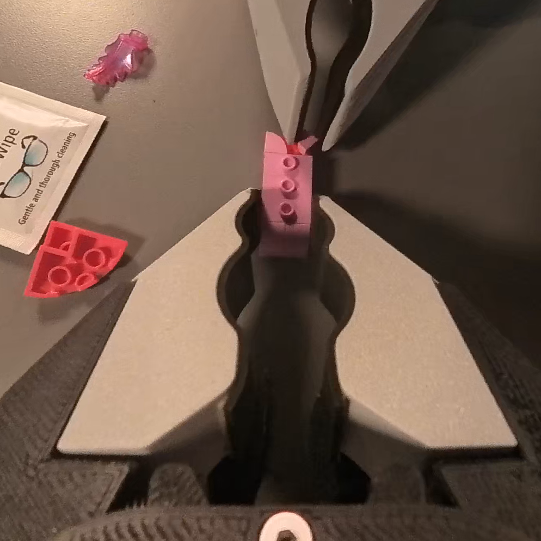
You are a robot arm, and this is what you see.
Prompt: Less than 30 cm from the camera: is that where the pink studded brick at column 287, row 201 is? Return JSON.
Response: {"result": true}

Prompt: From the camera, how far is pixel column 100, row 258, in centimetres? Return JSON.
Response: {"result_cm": 14.5}

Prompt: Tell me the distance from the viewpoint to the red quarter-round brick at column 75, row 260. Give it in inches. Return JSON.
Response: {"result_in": 5.6}

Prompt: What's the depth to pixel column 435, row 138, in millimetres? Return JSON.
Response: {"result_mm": 161}

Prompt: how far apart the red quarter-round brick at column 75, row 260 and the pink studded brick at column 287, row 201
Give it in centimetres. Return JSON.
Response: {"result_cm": 7.0}

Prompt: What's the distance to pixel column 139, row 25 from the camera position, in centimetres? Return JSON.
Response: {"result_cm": 16.7}

